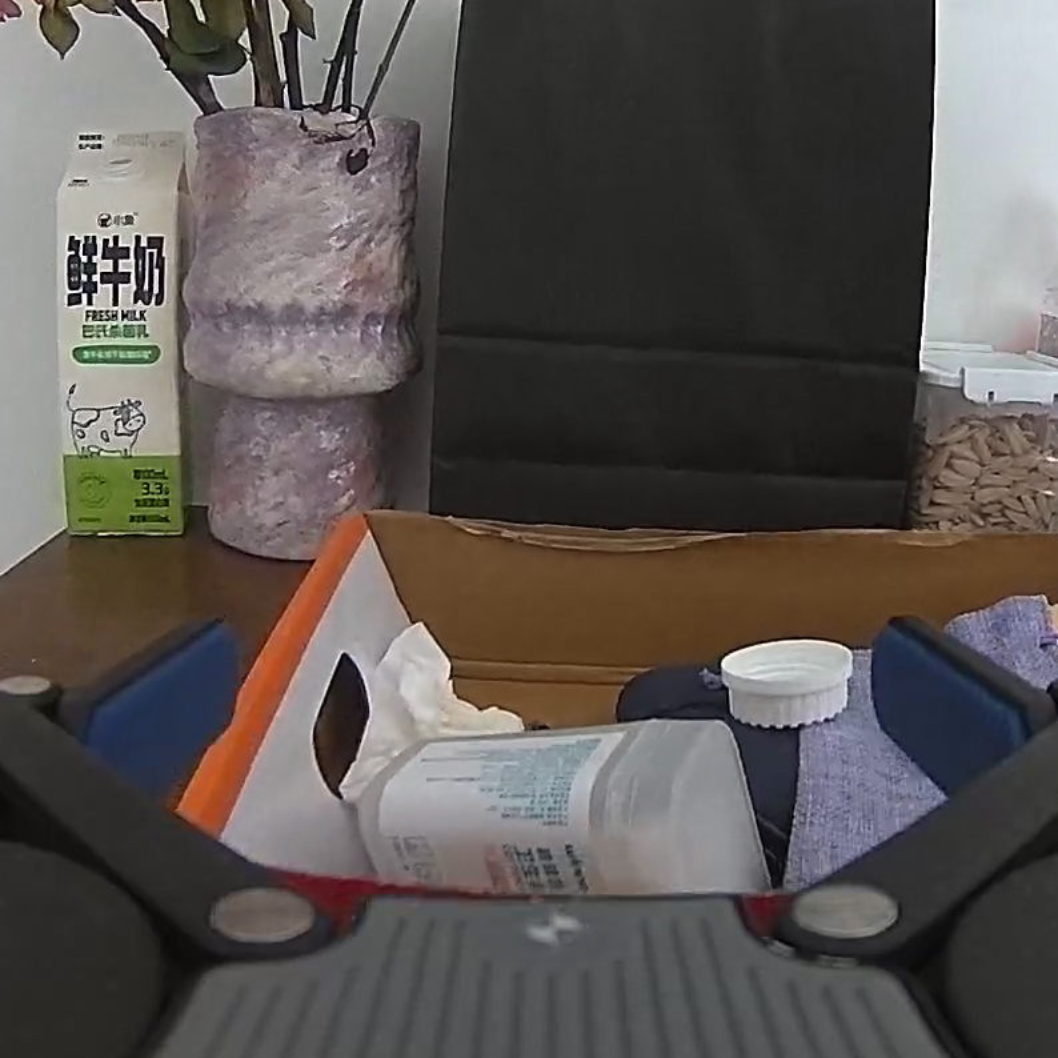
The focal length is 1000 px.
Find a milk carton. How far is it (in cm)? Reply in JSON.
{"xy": [120, 341], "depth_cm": 52.4}
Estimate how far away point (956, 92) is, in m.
0.598
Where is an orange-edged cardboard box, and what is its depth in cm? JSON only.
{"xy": [280, 661], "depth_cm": 26.0}
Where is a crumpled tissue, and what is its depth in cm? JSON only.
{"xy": [420, 681], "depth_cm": 32.5}
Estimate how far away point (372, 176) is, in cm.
50.2
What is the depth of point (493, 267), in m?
0.506
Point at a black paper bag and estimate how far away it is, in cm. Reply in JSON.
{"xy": [686, 248], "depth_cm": 50.5}
